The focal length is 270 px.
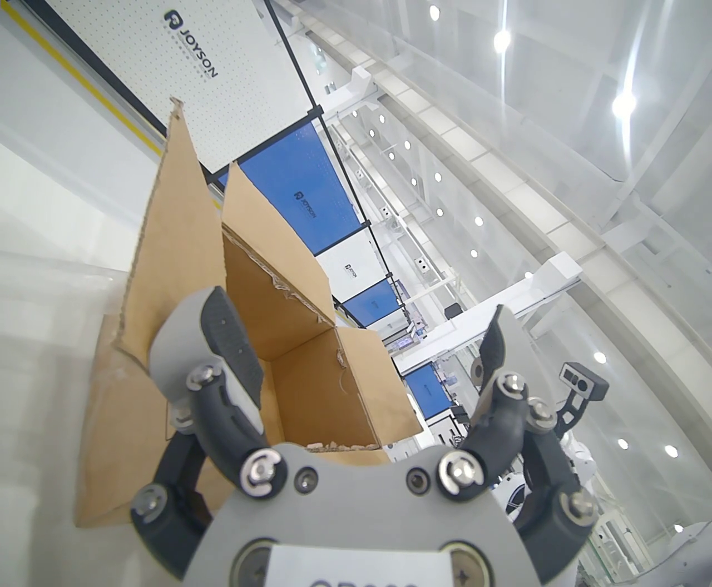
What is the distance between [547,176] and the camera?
5.73 metres

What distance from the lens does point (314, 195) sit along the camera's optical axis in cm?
269.0

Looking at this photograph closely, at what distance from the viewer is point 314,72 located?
848.6cm

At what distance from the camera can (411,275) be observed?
330.13 inches

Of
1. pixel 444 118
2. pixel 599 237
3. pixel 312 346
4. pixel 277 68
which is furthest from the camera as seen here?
pixel 444 118

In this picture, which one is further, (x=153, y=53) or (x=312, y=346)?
(x=153, y=53)

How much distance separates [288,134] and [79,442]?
2.44 metres

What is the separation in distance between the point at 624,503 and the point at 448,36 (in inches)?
478.80

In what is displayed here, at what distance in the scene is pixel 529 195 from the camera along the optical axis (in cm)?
600.7

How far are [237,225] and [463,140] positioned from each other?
321.80 inches

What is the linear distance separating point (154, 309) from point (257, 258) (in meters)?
0.25

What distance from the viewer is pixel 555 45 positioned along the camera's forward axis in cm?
403.2

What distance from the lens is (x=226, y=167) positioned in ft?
7.13

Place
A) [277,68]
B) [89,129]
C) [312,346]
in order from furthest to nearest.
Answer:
[277,68] > [89,129] > [312,346]

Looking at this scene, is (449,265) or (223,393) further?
(449,265)

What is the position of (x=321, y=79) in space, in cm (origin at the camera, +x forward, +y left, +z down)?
(850.2, 136.0, -710.5)

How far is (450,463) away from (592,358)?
8.15m

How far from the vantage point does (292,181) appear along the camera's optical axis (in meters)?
2.49

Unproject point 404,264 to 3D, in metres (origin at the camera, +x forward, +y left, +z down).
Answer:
(8.550, -1.363, -0.929)

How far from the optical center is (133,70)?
1.48 meters

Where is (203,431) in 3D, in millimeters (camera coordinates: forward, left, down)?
(71, 44, 38)

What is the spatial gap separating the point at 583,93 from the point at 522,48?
4.866ft
